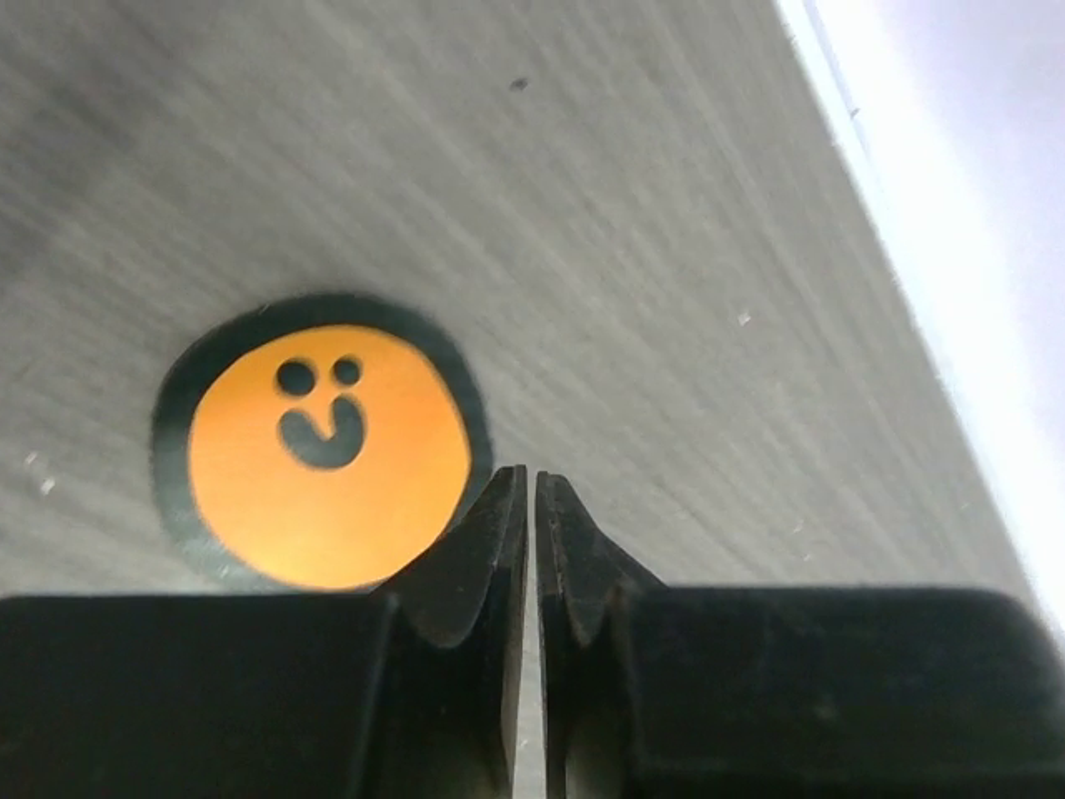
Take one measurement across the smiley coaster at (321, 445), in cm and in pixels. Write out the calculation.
Physical size: about 8.5 cm
Edge pixels: (153, 441), (488, 441)
Size in pixels = 488 - 153 = 335 px
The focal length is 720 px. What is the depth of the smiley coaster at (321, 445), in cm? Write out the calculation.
Depth = focal length * physical size / size in pixels = 720 * 8.5 / 335 = 18.3 cm
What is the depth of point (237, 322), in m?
0.159
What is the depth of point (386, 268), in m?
0.176
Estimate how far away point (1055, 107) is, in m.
0.225
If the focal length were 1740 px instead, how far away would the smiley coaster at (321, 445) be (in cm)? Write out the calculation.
Depth = focal length * physical size / size in pixels = 1740 * 8.5 / 335 = 44.1 cm
